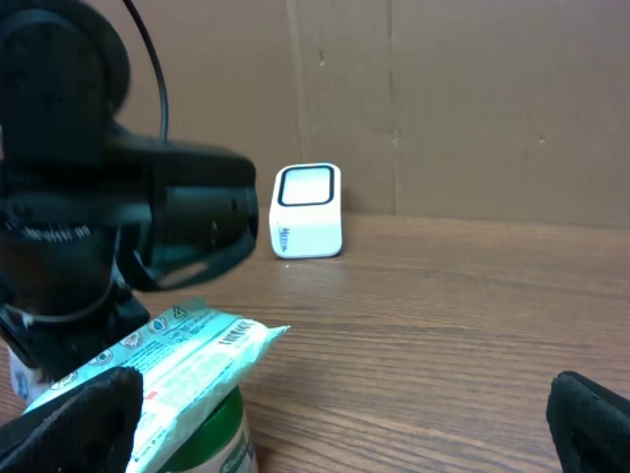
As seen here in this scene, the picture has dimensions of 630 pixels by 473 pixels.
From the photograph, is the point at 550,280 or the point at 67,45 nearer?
the point at 67,45

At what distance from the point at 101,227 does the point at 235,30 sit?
495 mm

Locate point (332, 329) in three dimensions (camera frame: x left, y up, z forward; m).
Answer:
(-0.018, -0.089, 0.410)

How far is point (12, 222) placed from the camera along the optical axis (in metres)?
0.209

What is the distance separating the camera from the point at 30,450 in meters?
0.067

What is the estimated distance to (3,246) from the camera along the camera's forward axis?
218 millimetres

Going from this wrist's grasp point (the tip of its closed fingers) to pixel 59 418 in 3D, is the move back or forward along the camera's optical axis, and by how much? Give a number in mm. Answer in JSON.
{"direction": "back", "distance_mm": 22}

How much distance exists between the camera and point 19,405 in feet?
1.206

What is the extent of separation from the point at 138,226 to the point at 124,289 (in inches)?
2.24

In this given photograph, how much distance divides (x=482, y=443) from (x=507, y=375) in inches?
2.79

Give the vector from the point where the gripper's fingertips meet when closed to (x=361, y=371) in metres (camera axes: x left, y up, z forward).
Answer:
(-0.033, -0.078, 0.259)

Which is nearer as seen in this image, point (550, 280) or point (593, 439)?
point (593, 439)

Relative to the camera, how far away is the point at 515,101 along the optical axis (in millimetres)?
516

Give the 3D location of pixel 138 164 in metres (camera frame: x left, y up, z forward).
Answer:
(0.089, 0.036, 0.223)

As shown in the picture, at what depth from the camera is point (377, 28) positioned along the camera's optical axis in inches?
21.43

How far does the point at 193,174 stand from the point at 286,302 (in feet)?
0.811

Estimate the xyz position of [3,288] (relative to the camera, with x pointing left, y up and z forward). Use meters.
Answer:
(0.166, -0.028, 0.239)

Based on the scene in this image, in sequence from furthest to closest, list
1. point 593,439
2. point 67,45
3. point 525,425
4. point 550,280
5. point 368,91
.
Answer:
point 368,91 > point 550,280 > point 525,425 > point 67,45 > point 593,439

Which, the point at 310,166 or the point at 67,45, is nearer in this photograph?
the point at 67,45

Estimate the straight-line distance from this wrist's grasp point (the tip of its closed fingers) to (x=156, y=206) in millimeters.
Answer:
168

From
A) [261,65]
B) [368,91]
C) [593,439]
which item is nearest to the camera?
[593,439]

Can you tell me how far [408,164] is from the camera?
0.607 metres

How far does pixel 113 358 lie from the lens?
22.6 cm

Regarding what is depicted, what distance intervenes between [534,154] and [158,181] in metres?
0.484

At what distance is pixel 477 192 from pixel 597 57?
21.2 cm

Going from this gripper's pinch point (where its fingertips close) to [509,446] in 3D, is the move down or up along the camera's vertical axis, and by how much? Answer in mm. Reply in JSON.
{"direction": "down", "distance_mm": 105}

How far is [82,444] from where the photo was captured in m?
0.079
